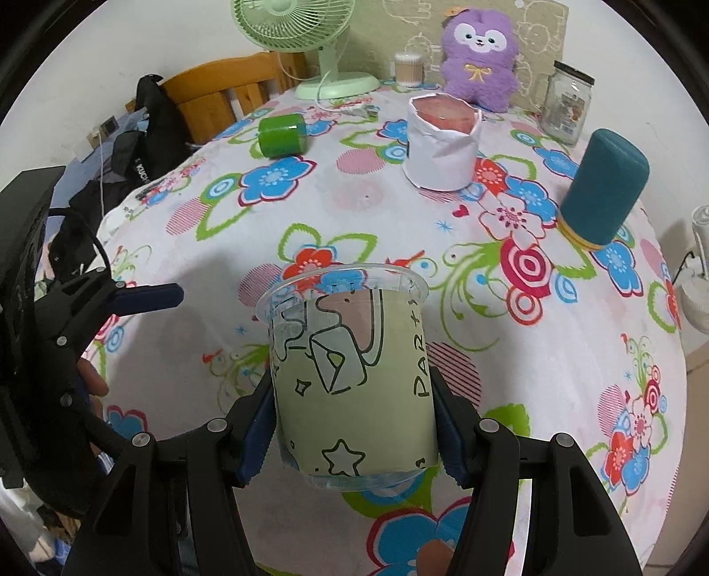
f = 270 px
The 3D distance between point column 153, row 122 and point column 528, row 243 comes to 100.9 cm.
Along the camera's viewing axis, point column 313, row 330 is 8.7 cm out.
Weighing point column 528, row 243 against point column 220, row 128 for camera distance, the nearer is point column 528, row 243.
The distance of point column 333, row 470 from point column 217, row 475 is about 3.4 cm.
In camera coordinates, point column 153, row 122 has a depth of 54.7 cm.
The actual distance between point column 256, row 506 and point column 313, row 330 is close to 11.6 cm.
In the depth comparison of point column 333, row 470 and point column 256, row 506, the closer one is point column 333, row 470.
The depth of point column 217, row 475 is 5.4 cm.
